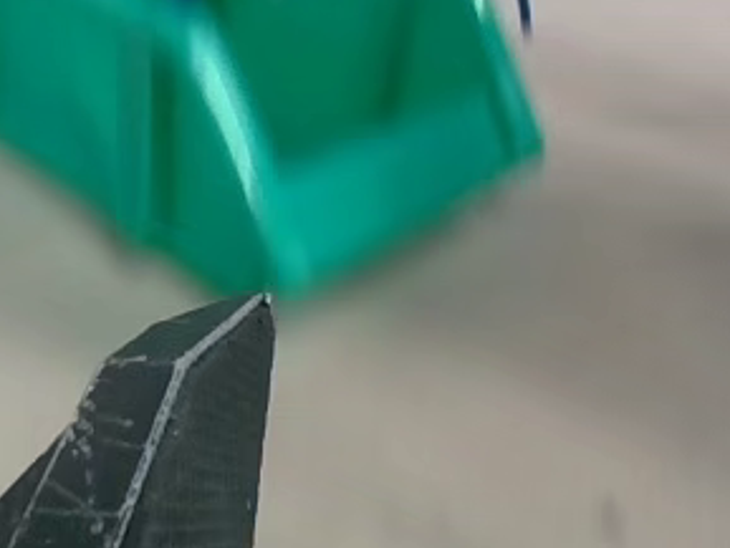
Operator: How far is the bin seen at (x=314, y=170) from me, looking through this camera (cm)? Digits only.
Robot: 25.6
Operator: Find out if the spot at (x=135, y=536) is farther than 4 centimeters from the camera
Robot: yes
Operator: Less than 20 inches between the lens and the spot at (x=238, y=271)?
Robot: yes
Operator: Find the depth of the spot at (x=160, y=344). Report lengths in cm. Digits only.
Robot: 8.3
